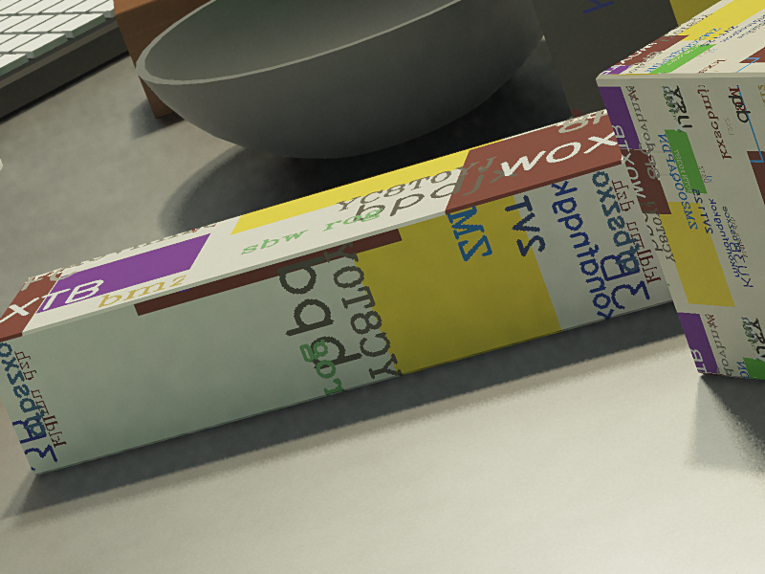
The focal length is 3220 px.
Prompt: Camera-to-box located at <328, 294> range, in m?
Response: 0.800

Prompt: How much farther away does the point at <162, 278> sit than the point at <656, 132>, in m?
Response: 0.112

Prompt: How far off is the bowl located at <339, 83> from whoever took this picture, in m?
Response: 0.959

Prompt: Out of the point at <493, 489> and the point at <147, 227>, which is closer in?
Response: point at <493, 489>

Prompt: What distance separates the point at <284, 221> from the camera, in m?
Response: 0.828

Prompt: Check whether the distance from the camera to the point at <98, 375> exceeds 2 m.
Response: nope

